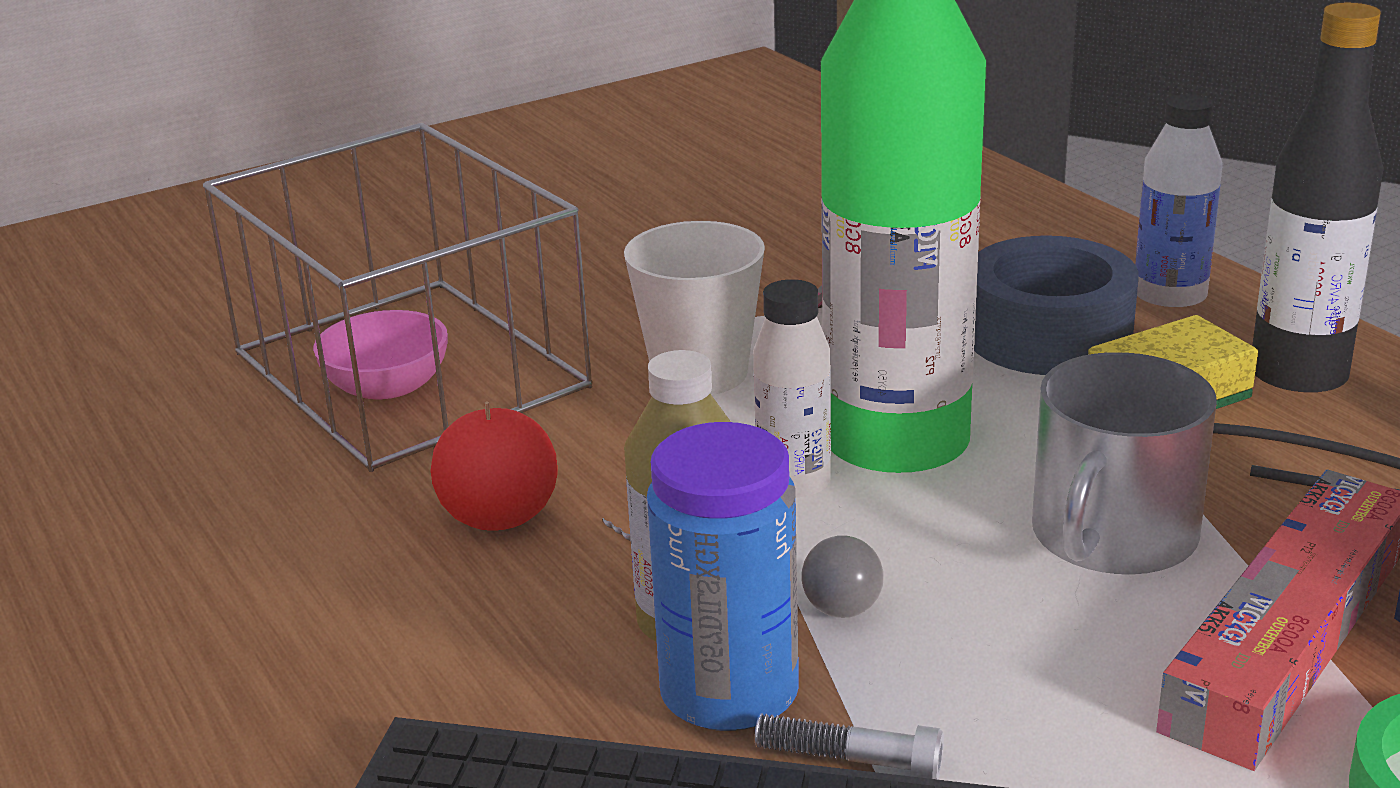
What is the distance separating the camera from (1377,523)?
2.863 feet

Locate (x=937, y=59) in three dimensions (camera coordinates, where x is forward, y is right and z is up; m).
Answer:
(0.888, 0.122, 0.172)

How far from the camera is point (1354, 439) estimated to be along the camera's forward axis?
1.013 m

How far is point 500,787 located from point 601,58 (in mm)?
970

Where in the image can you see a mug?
[1122,474]

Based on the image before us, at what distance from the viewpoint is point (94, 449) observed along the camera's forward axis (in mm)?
1063

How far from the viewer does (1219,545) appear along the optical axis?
92.5 cm

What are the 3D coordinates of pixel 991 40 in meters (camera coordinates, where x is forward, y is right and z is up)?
(2.539, 0.429, 0.520)

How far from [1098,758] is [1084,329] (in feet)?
1.195

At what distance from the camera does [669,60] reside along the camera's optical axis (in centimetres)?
163.9

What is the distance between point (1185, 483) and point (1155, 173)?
31.8cm

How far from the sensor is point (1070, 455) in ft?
2.912

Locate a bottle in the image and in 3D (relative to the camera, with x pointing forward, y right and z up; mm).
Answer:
(1322, 216), at (1006, 363, 104)

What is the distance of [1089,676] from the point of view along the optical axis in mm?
834

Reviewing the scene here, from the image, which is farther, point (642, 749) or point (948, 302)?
point (948, 302)

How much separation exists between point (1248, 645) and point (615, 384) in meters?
0.456

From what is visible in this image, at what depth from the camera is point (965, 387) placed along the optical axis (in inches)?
39.19

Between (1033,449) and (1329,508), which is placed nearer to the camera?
(1329,508)

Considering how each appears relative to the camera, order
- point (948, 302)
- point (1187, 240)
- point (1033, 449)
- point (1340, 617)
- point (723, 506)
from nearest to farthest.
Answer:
point (723, 506) < point (1340, 617) < point (948, 302) < point (1033, 449) < point (1187, 240)
